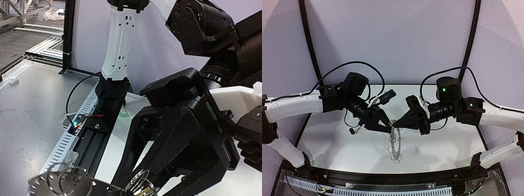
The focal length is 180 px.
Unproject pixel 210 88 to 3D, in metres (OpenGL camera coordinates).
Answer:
(0.067, 0.009, -0.144)

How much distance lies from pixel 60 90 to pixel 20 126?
21.8cm

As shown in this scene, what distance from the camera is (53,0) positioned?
176.67 inches

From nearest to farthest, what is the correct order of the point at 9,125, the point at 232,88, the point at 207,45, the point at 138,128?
the point at 232,88 → the point at 138,128 → the point at 207,45 → the point at 9,125

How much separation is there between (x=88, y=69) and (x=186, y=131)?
713mm

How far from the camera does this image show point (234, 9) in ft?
1.675

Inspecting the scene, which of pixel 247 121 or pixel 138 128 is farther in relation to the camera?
pixel 138 128

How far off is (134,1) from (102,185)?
382 millimetres

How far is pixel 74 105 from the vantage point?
0.587 metres

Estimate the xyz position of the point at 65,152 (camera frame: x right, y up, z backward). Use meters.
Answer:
(-0.170, -0.140, -0.431)

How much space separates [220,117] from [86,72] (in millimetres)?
712

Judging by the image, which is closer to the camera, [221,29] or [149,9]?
[221,29]

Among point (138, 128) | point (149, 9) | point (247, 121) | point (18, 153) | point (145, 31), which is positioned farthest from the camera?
point (145, 31)

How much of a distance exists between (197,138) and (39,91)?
0.621 m

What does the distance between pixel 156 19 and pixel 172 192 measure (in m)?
0.598

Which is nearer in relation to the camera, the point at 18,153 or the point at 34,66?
the point at 18,153

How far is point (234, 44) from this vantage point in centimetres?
15.4

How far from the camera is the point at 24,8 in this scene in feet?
10.956

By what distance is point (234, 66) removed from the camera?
0.163m

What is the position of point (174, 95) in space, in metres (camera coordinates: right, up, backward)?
(0.032, 0.002, -0.132)

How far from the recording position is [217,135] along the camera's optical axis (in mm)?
117

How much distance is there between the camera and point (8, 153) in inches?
14.87

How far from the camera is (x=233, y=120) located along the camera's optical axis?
0.391 feet
